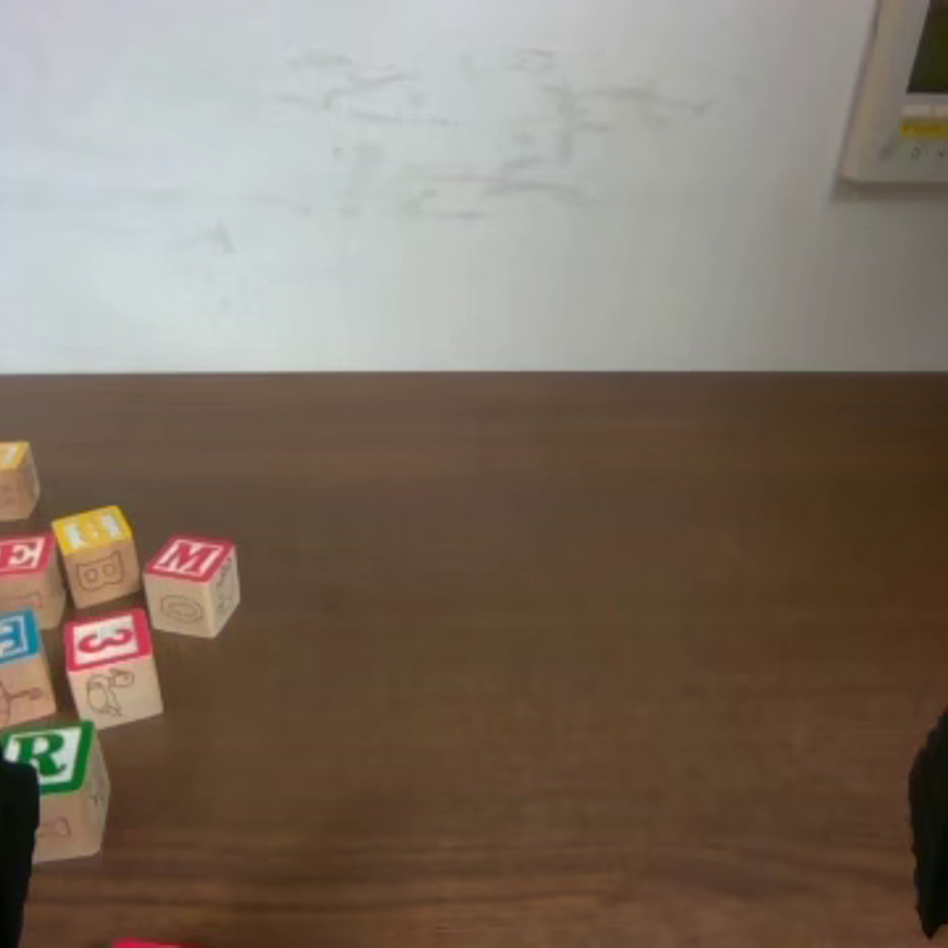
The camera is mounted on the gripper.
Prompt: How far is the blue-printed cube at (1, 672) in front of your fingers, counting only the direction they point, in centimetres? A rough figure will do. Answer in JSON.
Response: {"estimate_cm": 18}

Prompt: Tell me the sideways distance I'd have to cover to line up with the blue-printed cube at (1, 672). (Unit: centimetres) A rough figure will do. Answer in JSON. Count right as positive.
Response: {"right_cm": -16}

